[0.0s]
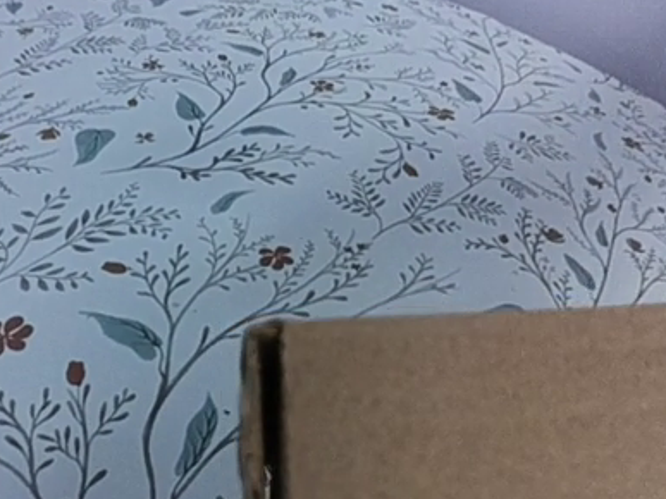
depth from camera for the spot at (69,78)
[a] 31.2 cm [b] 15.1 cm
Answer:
[a]
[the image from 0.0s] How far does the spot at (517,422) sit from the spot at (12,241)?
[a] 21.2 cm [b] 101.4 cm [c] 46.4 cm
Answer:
[a]
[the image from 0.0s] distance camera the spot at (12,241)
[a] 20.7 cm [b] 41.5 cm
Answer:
[a]
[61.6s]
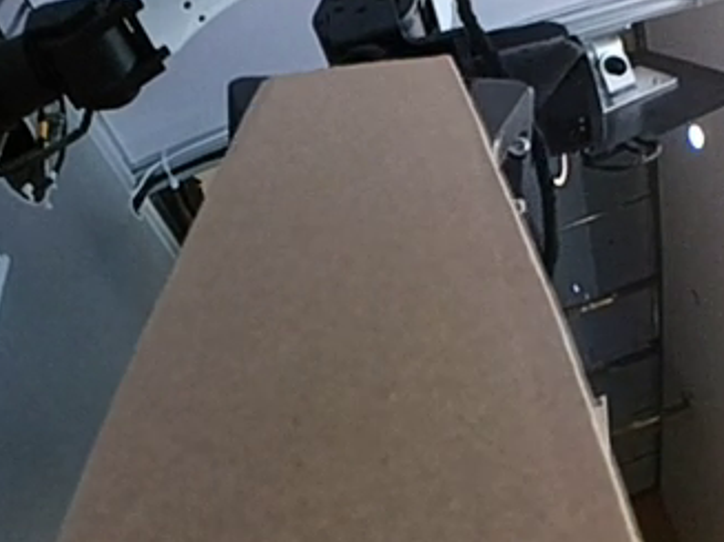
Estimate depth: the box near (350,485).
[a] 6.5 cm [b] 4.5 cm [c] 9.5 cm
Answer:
[a]
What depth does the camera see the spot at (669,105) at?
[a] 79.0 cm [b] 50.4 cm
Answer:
[a]
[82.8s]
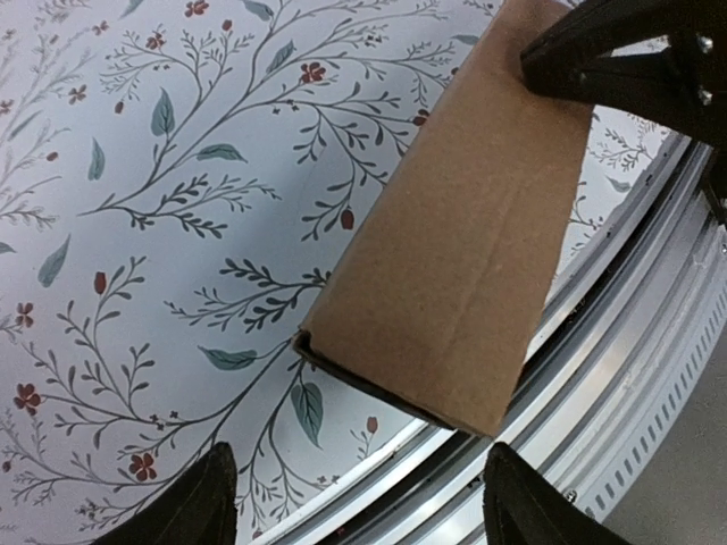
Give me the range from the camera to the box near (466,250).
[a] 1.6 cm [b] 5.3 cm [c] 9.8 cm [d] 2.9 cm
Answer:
[c]
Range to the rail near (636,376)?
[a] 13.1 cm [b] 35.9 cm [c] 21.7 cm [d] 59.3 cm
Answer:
[c]
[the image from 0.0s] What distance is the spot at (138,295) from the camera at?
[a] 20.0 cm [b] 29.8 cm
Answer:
[a]
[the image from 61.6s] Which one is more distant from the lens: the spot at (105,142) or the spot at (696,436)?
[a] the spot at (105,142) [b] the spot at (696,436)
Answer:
[b]
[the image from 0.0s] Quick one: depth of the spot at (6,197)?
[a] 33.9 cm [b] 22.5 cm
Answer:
[b]
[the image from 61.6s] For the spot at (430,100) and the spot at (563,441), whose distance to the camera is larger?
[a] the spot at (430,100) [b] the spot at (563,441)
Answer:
[a]
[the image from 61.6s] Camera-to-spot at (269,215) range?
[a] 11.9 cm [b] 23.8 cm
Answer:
[a]
